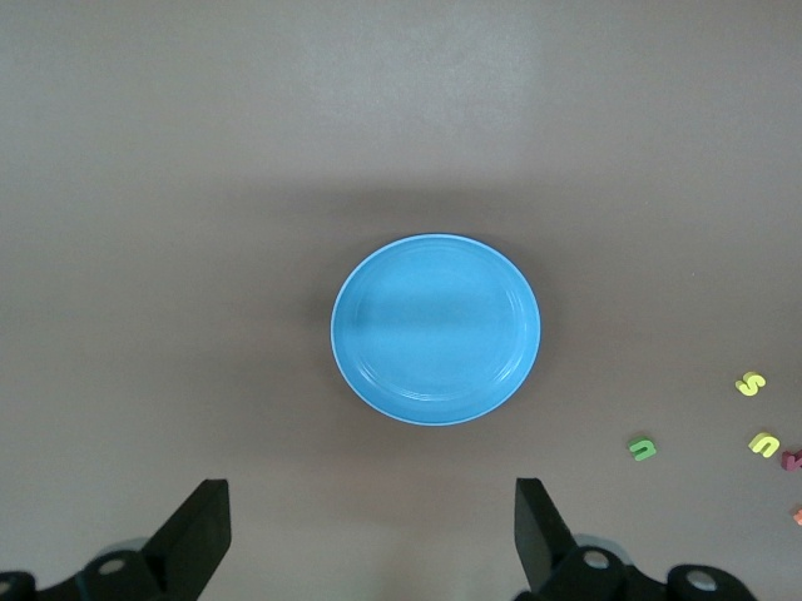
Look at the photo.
Looking at the image, is the blue plate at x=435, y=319 situated on the gripper's left or right?
Right
What's the approach distance from the fingertips to the blue plate? No need to be exact. Spell it out.
Twelve inches
